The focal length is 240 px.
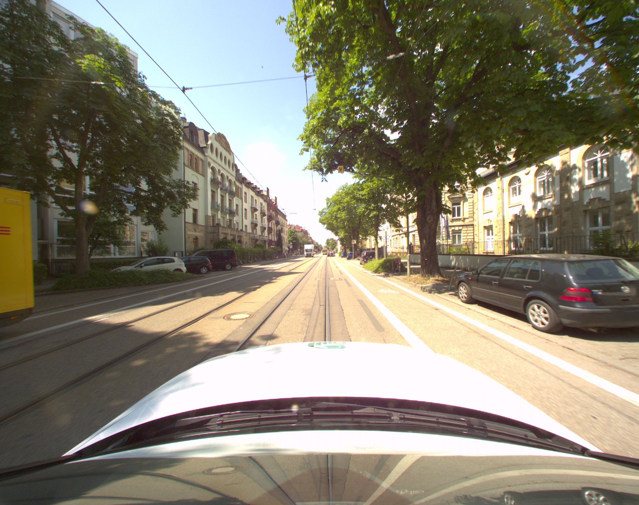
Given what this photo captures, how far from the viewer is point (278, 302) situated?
7.32 metres

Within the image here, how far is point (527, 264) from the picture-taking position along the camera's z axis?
512cm

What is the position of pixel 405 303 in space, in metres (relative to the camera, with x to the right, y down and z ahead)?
(2.48, 1.56, 7.29)

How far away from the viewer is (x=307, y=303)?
7230mm

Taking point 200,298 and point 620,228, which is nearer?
point 200,298

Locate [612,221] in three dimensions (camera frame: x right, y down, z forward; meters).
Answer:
(15.02, -1.52, 12.47)

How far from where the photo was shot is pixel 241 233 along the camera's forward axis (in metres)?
42.6

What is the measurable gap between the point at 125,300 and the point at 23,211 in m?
4.79

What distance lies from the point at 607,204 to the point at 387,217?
13241 mm

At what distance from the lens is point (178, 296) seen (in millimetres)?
9046

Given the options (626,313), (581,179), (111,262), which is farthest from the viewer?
(111,262)

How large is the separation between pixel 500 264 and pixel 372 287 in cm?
525

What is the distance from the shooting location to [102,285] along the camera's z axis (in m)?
11.5

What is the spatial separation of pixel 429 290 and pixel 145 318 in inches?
354

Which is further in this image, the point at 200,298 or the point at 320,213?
the point at 320,213

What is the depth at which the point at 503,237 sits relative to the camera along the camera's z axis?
1997 centimetres

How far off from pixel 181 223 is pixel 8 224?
87.3 feet

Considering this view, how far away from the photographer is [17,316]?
4.55 metres

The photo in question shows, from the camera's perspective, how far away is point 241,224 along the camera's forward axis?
48.6 meters

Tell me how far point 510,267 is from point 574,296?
143cm

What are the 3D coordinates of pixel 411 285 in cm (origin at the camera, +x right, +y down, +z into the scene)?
(400, 157, 1096)

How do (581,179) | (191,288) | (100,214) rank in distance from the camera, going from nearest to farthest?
(191,288) → (100,214) → (581,179)

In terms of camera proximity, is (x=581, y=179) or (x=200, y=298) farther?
(x=581, y=179)
